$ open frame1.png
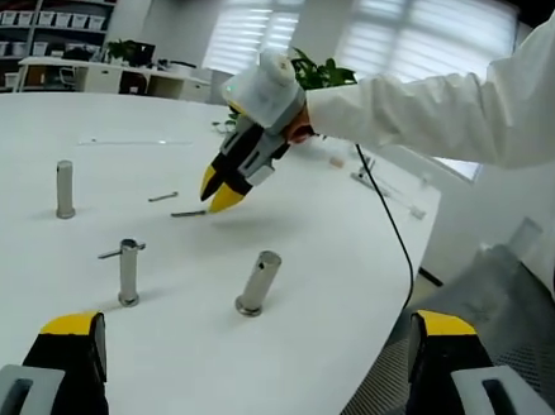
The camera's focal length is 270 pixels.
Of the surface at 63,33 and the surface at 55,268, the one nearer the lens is the surface at 55,268.
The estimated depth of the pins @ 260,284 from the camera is 22.4 cm.
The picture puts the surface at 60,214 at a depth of 23.2 cm.
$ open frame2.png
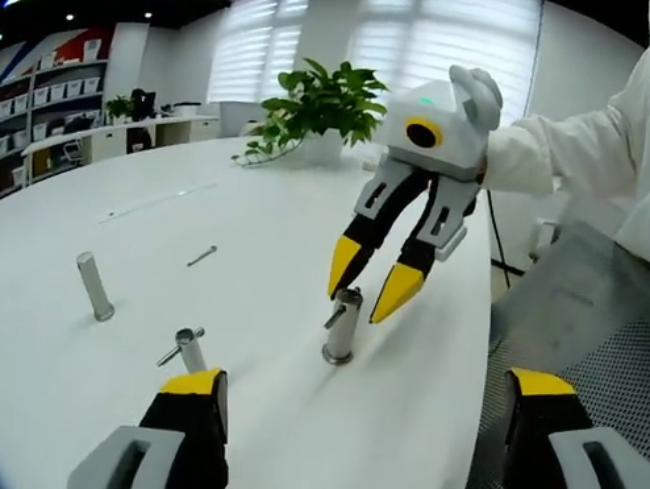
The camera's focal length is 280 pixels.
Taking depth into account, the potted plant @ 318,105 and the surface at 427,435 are 82.8 cm apart.
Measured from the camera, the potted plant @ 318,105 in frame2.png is 76.1 cm away.
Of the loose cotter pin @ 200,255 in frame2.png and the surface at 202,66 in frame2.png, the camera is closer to the loose cotter pin @ 200,255 in frame2.png.
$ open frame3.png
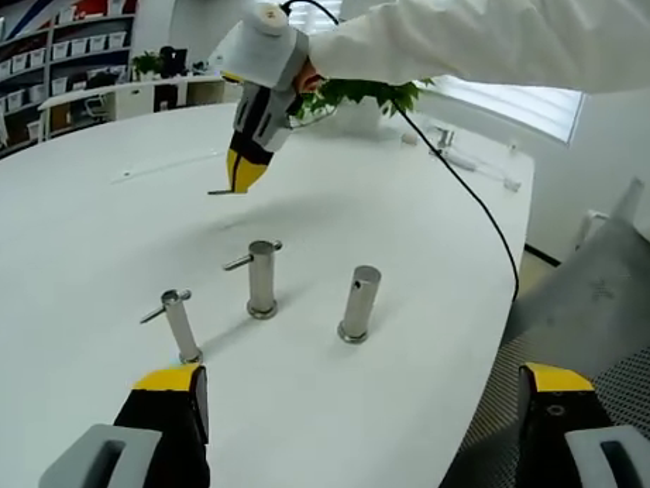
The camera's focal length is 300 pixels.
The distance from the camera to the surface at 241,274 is 28.4 cm.
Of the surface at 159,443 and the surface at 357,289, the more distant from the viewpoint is the surface at 357,289.
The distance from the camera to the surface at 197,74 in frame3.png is 296.8 cm.
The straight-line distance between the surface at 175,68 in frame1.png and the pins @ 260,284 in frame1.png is 386.5 cm.
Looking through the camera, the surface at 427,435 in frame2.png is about 15.5 cm away.
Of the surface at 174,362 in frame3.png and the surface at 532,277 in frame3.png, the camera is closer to the surface at 174,362 in frame3.png.
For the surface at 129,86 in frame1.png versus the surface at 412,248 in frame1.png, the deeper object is the surface at 129,86 in frame1.png.
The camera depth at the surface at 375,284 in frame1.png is 36.1 cm.
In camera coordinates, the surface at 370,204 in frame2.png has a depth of 22.5 cm.
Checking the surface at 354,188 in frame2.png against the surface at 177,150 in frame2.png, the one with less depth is the surface at 354,188 in frame2.png.
